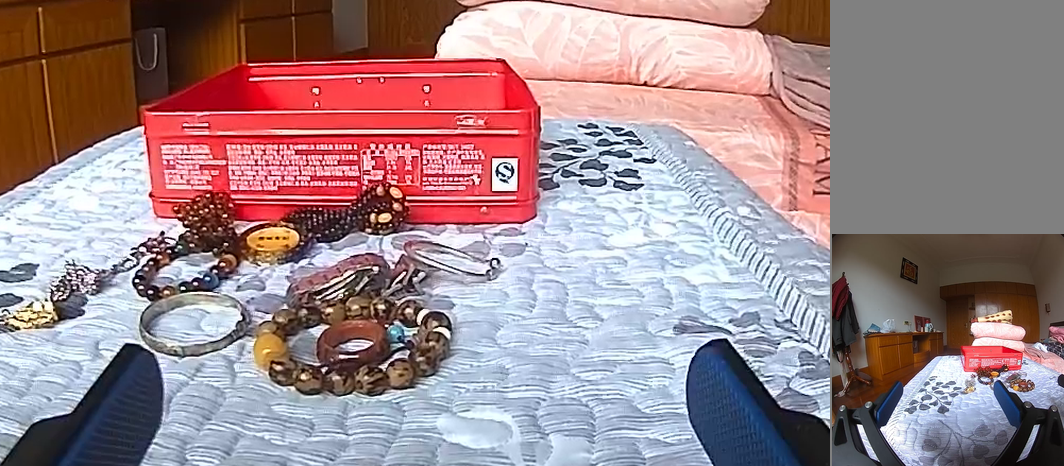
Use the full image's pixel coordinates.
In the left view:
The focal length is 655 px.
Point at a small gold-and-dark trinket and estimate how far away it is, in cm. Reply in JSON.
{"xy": [40, 311], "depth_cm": 26.0}
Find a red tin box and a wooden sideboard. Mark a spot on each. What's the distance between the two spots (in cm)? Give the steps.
Red tin box: pixel (340, 155), depth ≈ 37.8 cm
Wooden sideboard: pixel (53, 75), depth ≈ 168.0 cm
Offset in the image plane ≈ 106.5 cm
Depth offset = 168.0 - 37.8 = 130.2 cm
Straight-line distance = √(offset in the image plane² + depth offset²) = √(106.5² + 130.2²) = 168.2 cm
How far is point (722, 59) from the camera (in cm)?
106.5
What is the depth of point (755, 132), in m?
0.88
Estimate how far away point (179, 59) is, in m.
2.54
